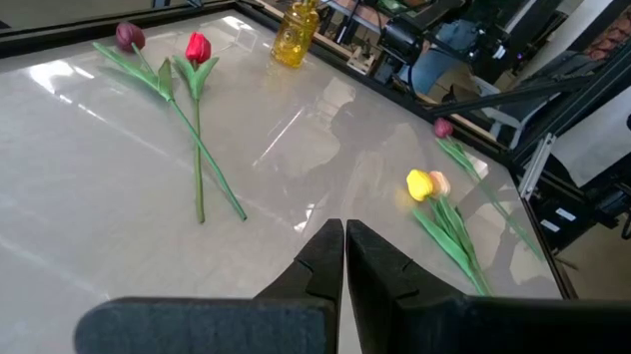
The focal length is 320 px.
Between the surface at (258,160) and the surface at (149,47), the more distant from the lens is the surface at (149,47).
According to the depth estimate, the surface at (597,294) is 227 centimetres from the camera.
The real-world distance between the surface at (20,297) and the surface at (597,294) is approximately 312 centimetres.
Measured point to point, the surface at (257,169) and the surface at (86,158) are 16 centimetres apart.
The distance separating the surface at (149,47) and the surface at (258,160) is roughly 24 centimetres.
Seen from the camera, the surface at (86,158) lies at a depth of 28 centimetres.
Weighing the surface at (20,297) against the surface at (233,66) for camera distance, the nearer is the surface at (20,297).
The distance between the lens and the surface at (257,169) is 37 centimetres.
